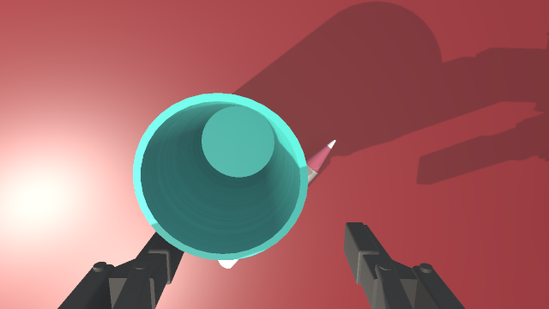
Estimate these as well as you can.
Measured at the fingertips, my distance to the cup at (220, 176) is 5.2 centimetres.
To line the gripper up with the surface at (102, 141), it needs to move 9.5 centimetres left.
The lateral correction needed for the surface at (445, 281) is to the right.
